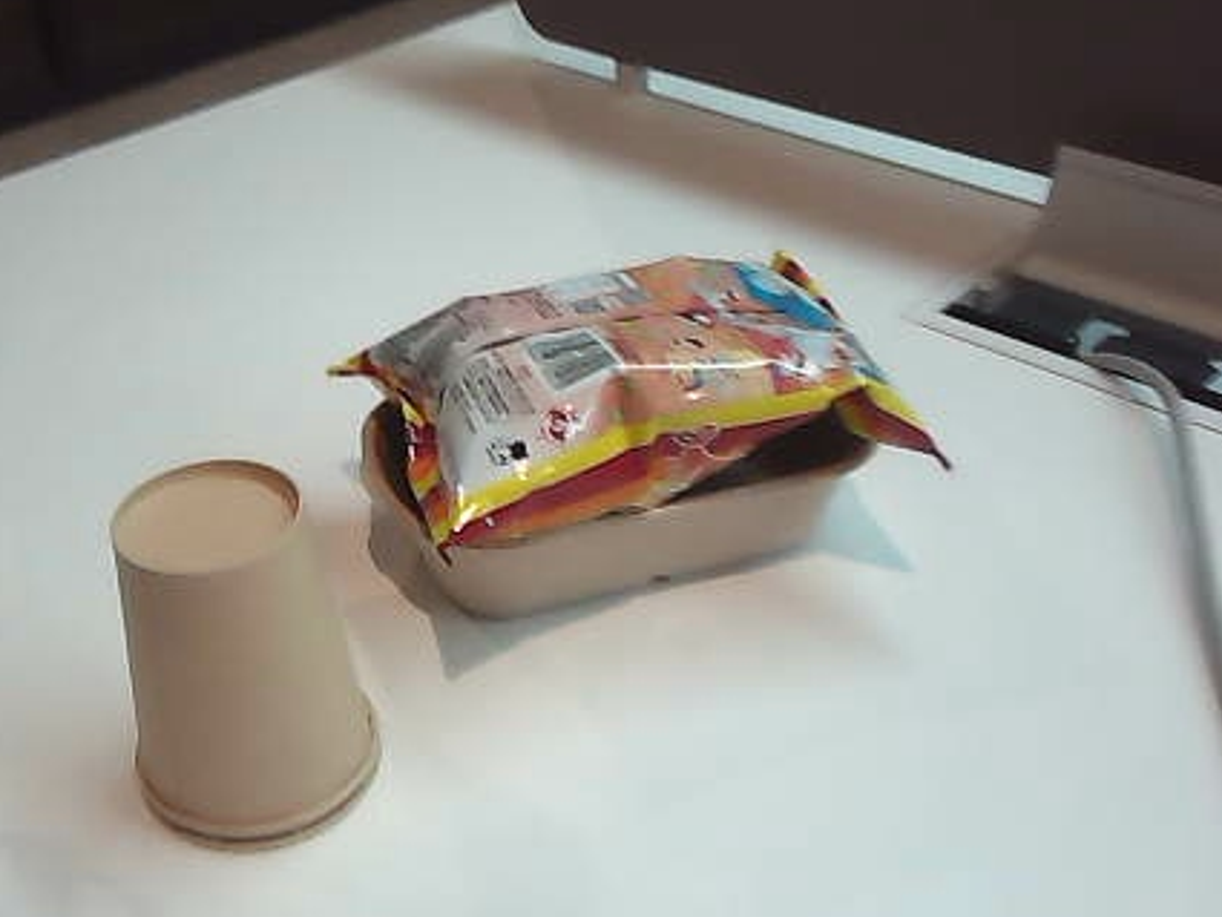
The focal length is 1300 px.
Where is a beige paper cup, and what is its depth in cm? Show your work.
Location: (251, 714)
Opposite edges: (185, 466), (279, 839)
Size in pixels = sqrt((279 - 185)**2 + (839 - 466)**2) = 385 px
Real size ~ 11.4 cm
Distance from the camera = focal length * real size / size in pixels = 1300 * 11.4 / 385 = 38.5 cm
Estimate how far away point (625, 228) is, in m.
0.726
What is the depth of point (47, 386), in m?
0.614
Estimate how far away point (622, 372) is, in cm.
40.6
